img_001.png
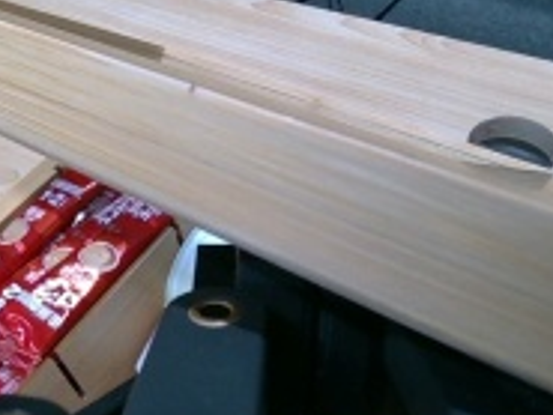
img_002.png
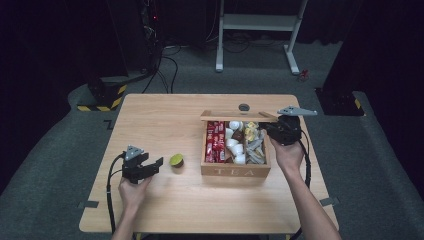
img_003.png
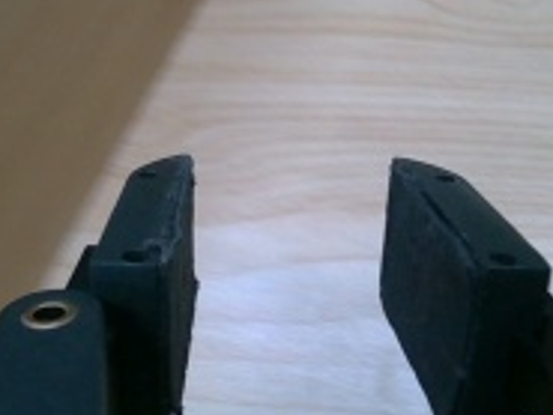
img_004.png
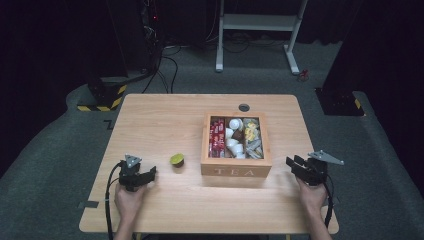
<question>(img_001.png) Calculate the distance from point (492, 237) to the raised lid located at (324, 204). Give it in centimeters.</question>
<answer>1.6cm.</answer>
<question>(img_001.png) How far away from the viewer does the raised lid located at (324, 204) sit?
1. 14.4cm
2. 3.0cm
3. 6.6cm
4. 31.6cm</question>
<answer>3</answer>
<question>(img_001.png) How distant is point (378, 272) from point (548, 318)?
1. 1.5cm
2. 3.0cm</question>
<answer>1</answer>
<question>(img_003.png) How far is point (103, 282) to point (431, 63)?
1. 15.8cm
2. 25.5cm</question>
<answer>1</answer>
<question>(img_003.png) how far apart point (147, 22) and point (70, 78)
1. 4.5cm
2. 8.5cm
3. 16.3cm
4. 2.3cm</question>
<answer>1</answer>
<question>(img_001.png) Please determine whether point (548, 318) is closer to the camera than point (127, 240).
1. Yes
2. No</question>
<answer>1</answer>
